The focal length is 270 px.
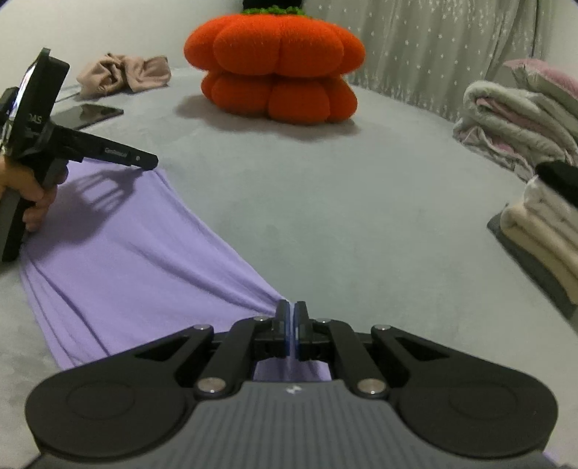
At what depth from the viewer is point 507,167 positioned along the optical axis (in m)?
0.69

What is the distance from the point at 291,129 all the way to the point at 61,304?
0.47 m

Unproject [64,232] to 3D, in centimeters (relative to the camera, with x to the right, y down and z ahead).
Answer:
(-21.6, -0.4, 19.7)

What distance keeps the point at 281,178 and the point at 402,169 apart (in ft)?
0.76

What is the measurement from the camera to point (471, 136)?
29.63 inches

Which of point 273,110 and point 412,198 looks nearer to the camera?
point 412,198

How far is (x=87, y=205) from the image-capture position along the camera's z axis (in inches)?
9.05

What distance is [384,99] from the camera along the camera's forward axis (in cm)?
112.1

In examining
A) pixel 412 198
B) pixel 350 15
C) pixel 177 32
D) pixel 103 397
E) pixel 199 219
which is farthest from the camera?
pixel 350 15

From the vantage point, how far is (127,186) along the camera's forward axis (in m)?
0.26

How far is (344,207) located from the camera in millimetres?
307

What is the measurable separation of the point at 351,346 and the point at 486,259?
0.30 m

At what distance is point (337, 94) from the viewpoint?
0.53 metres

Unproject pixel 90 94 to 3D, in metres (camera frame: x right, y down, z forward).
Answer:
(-0.608, -0.433, 0.591)

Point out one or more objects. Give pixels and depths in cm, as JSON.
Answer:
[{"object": "purple garment", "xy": [135, 262], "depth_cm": 19.1}, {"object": "orange pumpkin cushion", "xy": [275, 67], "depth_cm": 42.8}, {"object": "beige garment", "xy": [121, 74], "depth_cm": 62.6}, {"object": "dark tablet", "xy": [88, 115], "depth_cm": 46.1}, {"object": "grey bed", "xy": [326, 203], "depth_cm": 30.6}]

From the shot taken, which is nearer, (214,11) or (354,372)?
(354,372)

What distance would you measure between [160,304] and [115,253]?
7.0 cm

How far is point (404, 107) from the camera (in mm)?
1064
